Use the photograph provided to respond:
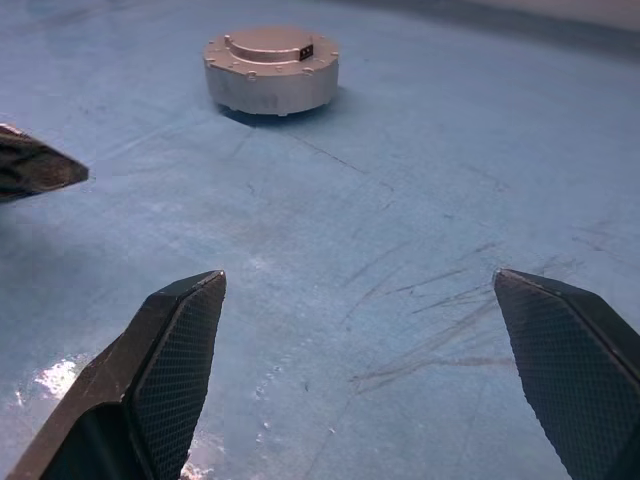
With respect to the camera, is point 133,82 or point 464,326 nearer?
point 464,326

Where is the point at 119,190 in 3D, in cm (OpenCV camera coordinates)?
(-10.7, -2.8, 21.4)

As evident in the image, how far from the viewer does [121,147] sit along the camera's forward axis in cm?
24.7

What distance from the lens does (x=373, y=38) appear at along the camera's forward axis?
16.29 inches

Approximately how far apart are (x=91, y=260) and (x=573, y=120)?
0.321 meters

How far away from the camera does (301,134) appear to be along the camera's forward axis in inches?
10.36

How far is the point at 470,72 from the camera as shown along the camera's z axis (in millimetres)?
347

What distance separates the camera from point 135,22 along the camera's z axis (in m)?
0.445

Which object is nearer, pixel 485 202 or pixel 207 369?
pixel 207 369

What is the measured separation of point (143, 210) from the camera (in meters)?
0.202

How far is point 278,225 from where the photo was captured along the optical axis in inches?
7.71

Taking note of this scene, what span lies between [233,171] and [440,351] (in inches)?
5.89

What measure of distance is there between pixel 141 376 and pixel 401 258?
0.137 meters

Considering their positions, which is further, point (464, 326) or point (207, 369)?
point (464, 326)

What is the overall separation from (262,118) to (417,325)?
0.624 ft

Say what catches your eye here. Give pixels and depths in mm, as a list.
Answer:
- lid (268, 42): 274 mm

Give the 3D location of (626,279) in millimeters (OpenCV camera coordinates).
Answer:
(139, 17, 175)

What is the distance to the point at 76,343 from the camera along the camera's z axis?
14.5cm
